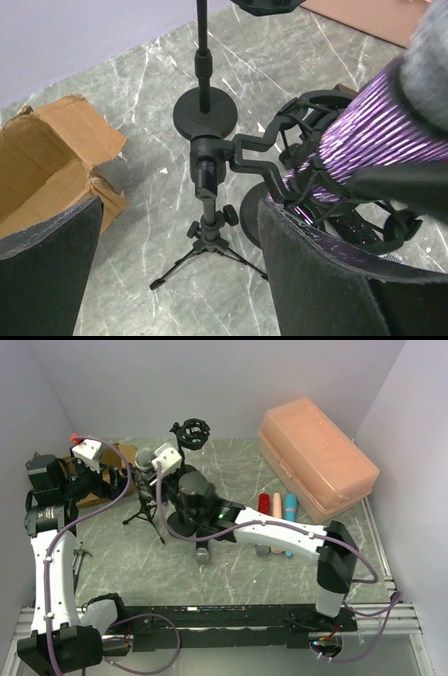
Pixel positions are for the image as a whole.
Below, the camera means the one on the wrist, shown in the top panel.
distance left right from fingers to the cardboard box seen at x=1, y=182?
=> Left 261 mm
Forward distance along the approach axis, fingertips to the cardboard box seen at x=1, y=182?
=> 167 mm
